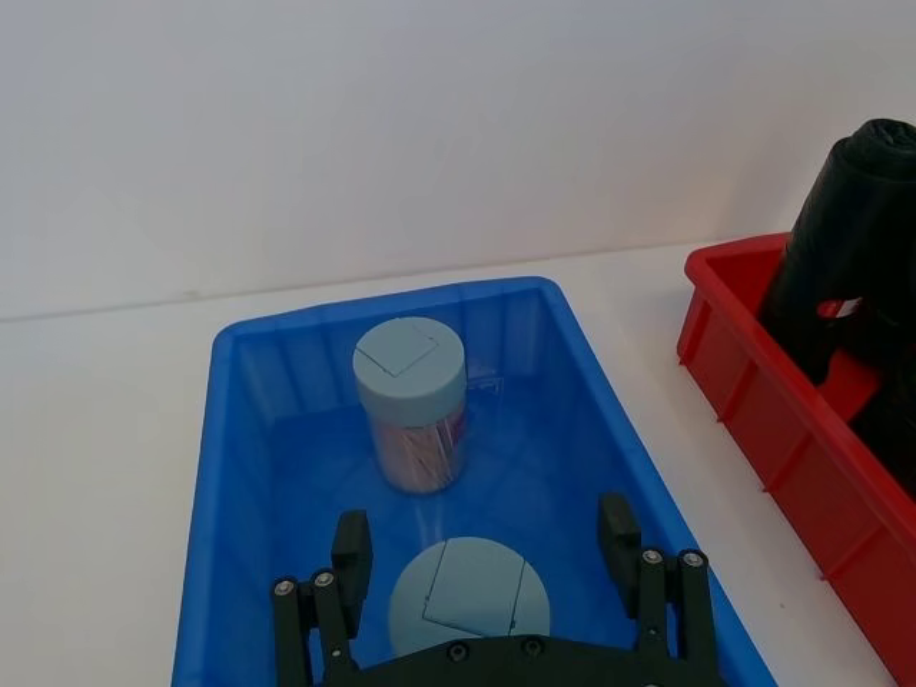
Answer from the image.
(1) Let me know whether the grey-blue lid at x=408, y=358 exceeds 10 centimetres in width. Return a boolean.
Solution: False
(2) What distance separates the grey-blue lid at x=408, y=358 from the camera?
Solution: 25 centimetres.
